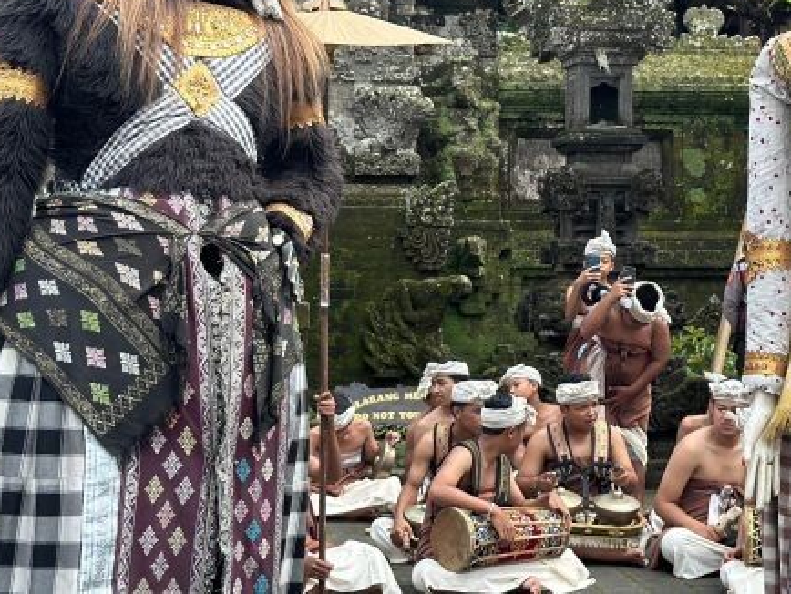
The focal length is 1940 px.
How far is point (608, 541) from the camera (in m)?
9.281
